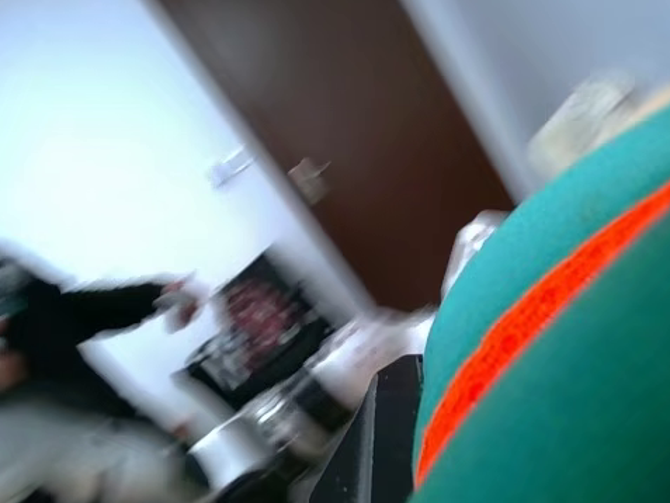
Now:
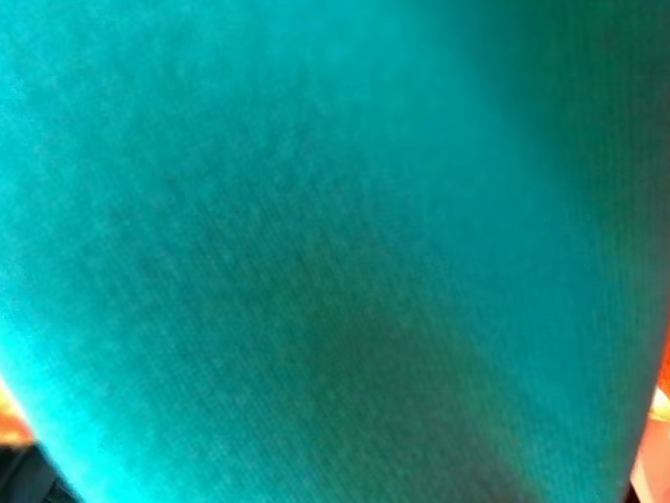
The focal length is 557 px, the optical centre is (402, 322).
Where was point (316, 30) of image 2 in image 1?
out of view
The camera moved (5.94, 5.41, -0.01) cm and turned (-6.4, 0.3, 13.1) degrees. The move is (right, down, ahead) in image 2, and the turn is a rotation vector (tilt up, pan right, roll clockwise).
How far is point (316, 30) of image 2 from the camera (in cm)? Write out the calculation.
In image 1: out of view, so can't triangulate
Depth ≈ 4.5 cm
